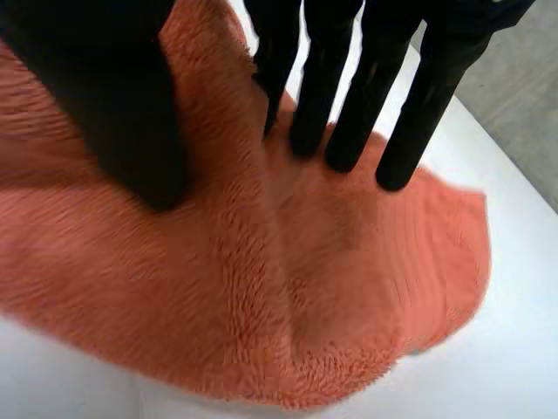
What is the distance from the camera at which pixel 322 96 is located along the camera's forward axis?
13.5 centimetres

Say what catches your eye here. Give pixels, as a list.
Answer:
- towel (219, 289)

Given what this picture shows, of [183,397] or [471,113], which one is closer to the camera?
[183,397]

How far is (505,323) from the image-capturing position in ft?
0.735

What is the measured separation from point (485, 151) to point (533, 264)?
19.9 cm

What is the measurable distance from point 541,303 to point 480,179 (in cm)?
15.1

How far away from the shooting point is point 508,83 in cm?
50.5

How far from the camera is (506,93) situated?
0.509 m

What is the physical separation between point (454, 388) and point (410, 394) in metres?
0.032

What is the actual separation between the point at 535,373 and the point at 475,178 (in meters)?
0.211

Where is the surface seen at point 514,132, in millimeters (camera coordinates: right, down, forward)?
(350, -109, 499)

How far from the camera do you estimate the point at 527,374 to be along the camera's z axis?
0.204 meters

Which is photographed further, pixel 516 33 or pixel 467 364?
pixel 516 33

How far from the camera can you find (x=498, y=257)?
27.8cm

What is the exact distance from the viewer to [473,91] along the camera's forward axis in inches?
21.50

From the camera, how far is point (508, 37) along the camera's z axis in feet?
1.659

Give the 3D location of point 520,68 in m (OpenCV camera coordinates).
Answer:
(0.355, -0.201, 0.494)

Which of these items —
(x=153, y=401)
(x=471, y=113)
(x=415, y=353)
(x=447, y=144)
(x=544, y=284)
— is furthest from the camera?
(x=471, y=113)
